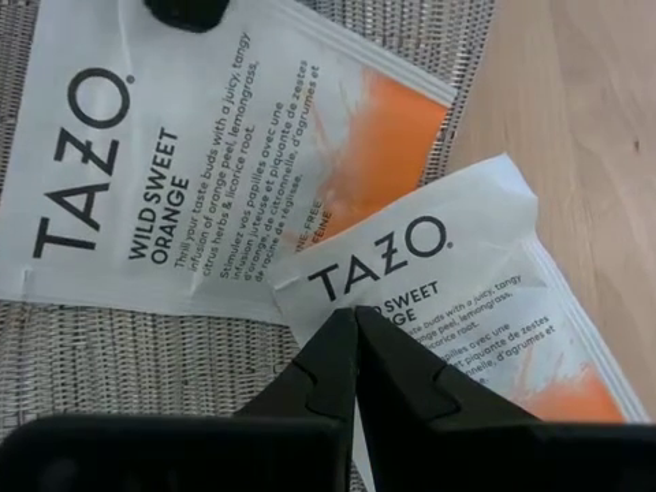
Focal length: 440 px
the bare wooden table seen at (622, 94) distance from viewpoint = 14.0 cm.
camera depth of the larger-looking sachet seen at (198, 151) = 10.1 cm.
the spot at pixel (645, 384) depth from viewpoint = 12.3 cm.
